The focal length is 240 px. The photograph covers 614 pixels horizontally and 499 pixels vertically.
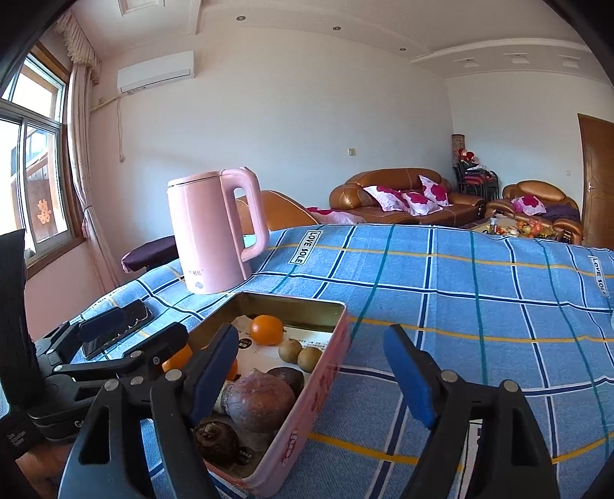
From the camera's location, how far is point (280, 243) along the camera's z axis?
50.4 centimetres

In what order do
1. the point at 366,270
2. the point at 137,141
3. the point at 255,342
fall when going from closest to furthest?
the point at 255,342 < the point at 366,270 < the point at 137,141

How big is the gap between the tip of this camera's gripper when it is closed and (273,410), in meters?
0.064

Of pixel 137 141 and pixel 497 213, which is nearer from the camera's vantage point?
pixel 137 141

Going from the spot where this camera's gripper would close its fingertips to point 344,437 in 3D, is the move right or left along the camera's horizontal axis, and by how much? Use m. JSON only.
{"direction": "right", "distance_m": 0.026}

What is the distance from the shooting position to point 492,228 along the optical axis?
1.334 metres

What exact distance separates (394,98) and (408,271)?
3.474m

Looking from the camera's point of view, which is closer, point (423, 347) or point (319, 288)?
point (423, 347)

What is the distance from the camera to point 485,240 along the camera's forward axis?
0.330m

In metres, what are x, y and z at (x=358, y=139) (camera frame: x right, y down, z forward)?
(0.602, -1.535, 2.584)

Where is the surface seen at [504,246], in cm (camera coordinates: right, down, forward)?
(34.2, -3.1, 30.8)

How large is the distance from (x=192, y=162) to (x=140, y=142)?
60.1 centimetres

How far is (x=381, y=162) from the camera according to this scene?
110.51 inches

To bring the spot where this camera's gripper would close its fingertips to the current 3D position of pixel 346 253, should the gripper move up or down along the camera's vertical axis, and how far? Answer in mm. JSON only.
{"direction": "up", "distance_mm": 55}

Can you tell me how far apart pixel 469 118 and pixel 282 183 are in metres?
3.680

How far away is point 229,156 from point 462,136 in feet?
13.156

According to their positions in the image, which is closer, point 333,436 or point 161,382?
point 161,382

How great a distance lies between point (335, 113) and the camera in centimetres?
235.4

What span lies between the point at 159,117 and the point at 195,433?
2494 millimetres

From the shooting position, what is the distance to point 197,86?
163.2cm

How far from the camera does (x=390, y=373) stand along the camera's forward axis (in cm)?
19.9

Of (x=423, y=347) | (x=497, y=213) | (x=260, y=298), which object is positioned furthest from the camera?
(x=497, y=213)

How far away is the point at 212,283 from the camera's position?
1.304 feet

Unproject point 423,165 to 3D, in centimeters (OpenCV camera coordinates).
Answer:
(176.9, -153.4, 313.7)

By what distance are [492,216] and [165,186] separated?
3797 millimetres

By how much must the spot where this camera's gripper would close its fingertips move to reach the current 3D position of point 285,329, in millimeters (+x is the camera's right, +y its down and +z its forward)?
(-32, 45, 157)

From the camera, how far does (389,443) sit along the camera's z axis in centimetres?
13.3
